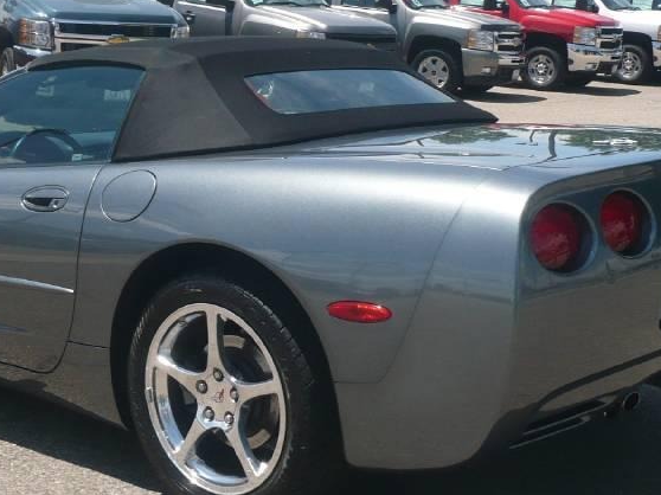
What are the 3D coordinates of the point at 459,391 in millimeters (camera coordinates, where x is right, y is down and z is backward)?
(316, 355, -3332)

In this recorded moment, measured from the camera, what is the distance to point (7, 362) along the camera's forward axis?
4.32 metres

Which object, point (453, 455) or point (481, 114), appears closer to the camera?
point (453, 455)

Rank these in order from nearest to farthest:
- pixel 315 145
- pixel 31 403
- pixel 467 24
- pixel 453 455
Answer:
pixel 453 455
pixel 315 145
pixel 31 403
pixel 467 24

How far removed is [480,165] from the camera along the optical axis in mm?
3556

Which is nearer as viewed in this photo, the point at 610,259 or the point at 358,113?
the point at 610,259

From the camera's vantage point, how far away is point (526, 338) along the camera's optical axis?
10.8ft

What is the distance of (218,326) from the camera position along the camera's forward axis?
12.3 feet

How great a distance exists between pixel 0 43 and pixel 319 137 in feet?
39.4

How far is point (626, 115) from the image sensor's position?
60.4 feet

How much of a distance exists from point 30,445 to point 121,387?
59cm

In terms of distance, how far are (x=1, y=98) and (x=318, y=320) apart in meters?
1.87

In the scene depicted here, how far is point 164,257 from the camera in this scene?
3842 mm

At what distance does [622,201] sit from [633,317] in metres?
0.31

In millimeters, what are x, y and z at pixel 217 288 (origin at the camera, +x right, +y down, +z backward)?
(-312, 113, -3665)

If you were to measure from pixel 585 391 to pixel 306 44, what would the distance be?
1.84 meters

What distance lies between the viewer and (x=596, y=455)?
4.44 meters

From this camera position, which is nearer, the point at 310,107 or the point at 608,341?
the point at 608,341

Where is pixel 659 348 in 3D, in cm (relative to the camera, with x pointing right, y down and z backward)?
(90, 28, -374)

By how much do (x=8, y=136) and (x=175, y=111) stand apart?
813 millimetres

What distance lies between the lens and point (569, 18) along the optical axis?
22304mm

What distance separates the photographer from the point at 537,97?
21.4m

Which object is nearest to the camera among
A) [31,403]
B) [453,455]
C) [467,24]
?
[453,455]
